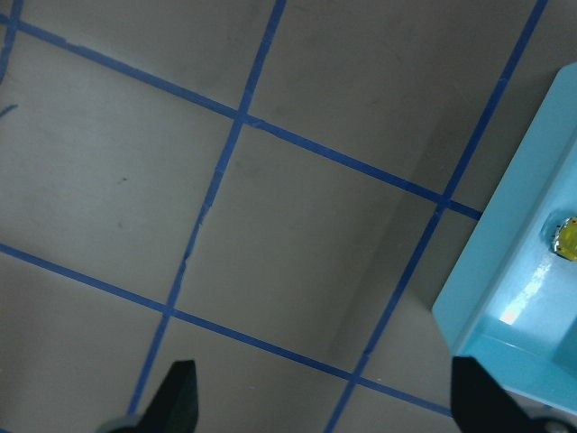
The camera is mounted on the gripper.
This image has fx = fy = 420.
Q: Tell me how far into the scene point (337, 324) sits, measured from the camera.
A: 497 mm
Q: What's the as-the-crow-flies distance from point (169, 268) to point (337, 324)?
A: 209 mm
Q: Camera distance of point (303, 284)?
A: 486 mm
